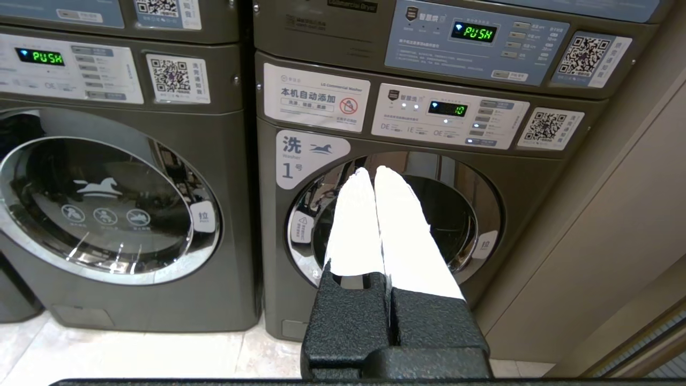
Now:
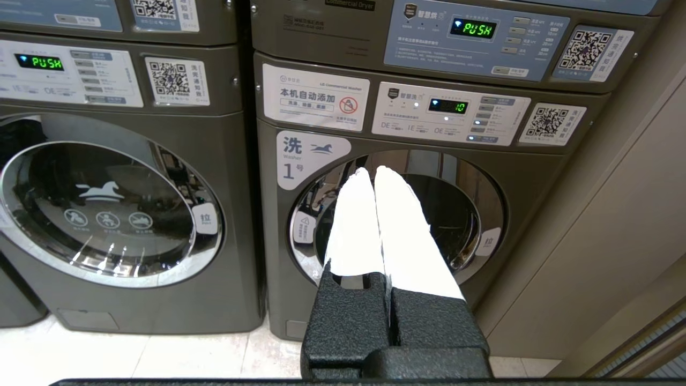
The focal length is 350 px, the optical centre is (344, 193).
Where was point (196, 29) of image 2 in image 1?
[198, 27]
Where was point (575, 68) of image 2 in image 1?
[574, 74]
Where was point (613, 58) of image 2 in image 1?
[611, 64]
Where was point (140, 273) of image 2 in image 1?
[137, 270]
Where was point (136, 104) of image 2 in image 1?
[137, 101]
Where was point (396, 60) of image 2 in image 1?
[397, 62]
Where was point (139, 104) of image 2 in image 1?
[139, 100]
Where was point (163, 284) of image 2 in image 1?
[159, 282]
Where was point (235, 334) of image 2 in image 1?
[230, 333]
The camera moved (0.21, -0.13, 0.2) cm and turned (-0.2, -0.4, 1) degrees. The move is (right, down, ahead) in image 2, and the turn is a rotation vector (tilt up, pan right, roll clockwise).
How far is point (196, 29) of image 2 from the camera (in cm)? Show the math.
Match in image 1: (198, 27)
Lens distortion: small
Without the rotation = (198, 27) rotated by (0.2, 0.4, -1) degrees = (198, 29)
Parallax in x = 198 - 196 = 2 px, too small to triangulate
Estimated depth ≈ 57.5 cm
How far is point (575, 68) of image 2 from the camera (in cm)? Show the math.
Match in image 1: (574, 74)
Lens distortion: small
Without the rotation = (574, 74) rotated by (0.2, 0.4, -1) degrees = (576, 68)
Parallax in x = 576 - 575 = 1 px, too small to triangulate
Estimated depth ≈ 60.0 cm
